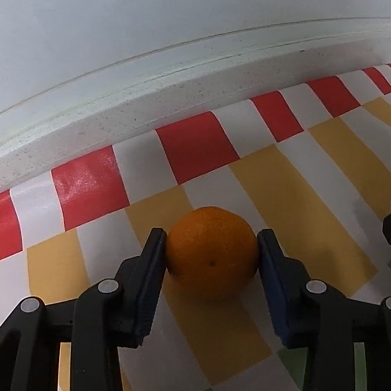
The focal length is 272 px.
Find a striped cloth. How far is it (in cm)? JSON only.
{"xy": [339, 141], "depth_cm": 18.6}
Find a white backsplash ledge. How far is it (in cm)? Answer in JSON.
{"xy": [171, 88], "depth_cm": 16.5}
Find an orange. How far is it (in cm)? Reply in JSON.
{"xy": [213, 252], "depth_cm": 9.9}
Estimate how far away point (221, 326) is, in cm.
10.9
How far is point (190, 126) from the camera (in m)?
0.181
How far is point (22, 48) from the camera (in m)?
0.111
